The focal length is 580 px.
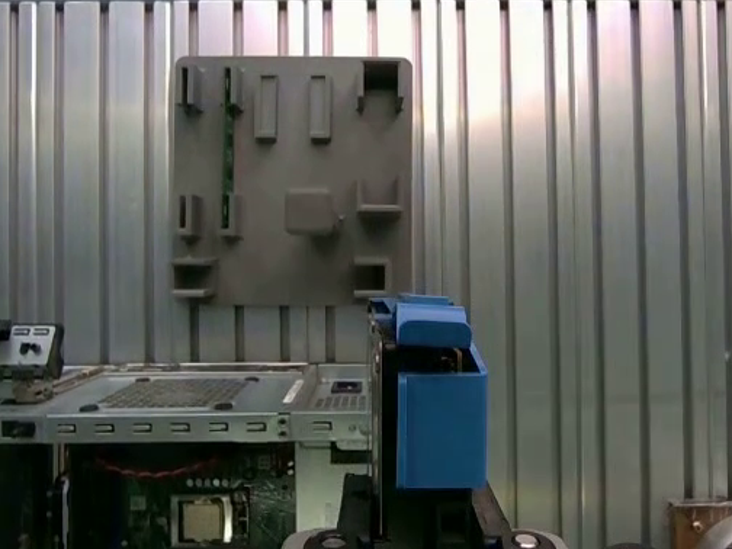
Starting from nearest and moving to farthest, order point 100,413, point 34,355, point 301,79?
point 100,413
point 34,355
point 301,79

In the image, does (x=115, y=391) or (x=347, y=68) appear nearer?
(x=115, y=391)

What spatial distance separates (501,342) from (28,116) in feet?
1.519

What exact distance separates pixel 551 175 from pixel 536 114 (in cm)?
5.6

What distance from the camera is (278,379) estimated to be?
0.428 m

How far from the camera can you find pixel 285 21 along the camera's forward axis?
1.660 ft

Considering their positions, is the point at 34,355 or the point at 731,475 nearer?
the point at 34,355

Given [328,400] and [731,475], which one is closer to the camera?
[328,400]

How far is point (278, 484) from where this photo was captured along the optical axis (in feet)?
1.616

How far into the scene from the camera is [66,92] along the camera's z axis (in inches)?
19.96

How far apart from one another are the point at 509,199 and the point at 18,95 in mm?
445

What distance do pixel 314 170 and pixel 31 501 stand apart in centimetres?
36.8

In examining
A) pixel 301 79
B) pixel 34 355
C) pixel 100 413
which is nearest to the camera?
pixel 100 413

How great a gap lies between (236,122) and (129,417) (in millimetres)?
268

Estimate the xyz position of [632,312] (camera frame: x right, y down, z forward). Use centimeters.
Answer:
(23.8, 3.4, 50.5)

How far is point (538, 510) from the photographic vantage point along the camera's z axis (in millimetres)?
509

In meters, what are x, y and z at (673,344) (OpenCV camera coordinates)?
(0.275, 0.063, 0.505)

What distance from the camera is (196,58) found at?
49.7cm

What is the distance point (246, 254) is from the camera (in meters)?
0.501

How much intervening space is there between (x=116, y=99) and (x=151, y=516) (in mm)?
361

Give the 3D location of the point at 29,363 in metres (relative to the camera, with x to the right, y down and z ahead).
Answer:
(-0.215, 0.057, 0.374)

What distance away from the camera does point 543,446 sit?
50.7 centimetres

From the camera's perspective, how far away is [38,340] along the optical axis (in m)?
0.380
